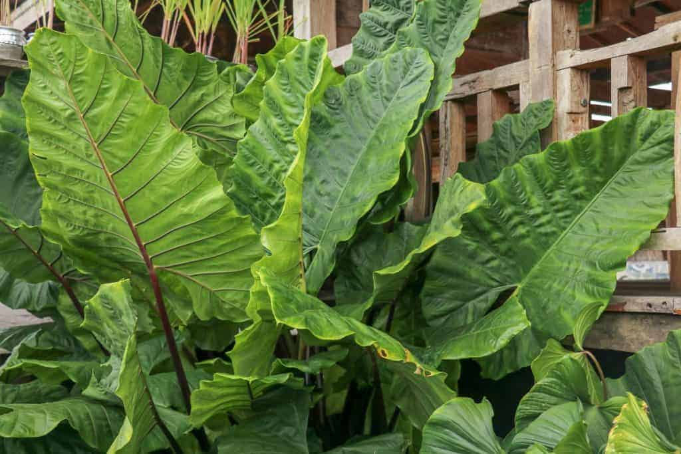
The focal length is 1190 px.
Query: I'd like the distance from the camera to the wooden post near column 451, row 138. Answer in meters. Answer in JSON.
Result: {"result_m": 3.70}
Query: Do you know how wide the elephant ear leaf near column 132, row 186 is? Answer in meters. Answer in JSON.
Result: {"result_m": 0.41}
Query: Please estimate the real-world length of the elephant ear leaf near column 132, row 186, taking its longest visible dimension. Answer in meters. Answer in JSON.
Result: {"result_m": 0.84}
Query: Ignore everything else; how wide is the wooden plank near column 489, row 80? Answer in meters. Answer in JSON.
Result: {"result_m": 0.06}
Query: I'm wondering whether the wooden post near column 451, row 138 is less wide than 0.048 meters. Answer in JSON.
Result: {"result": false}
